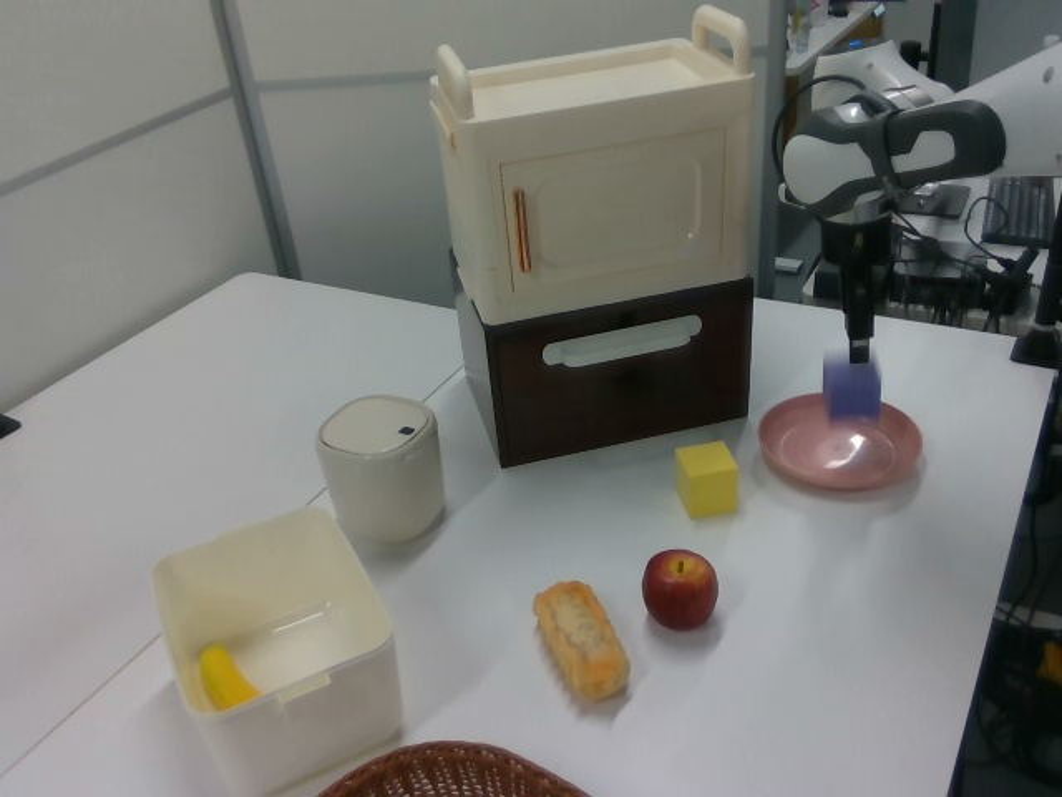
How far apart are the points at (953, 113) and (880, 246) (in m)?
0.317
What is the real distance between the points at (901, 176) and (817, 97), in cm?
21.9
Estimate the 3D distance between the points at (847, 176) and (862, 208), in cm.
16.8
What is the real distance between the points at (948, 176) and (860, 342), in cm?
35.3
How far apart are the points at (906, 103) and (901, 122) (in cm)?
12.1
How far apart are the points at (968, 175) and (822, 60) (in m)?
0.270
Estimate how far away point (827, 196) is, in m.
0.954
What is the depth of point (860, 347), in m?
1.157
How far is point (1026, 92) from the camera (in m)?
0.765
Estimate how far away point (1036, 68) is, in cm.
76.4
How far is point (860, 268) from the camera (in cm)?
111.9
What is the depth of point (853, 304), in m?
1.110
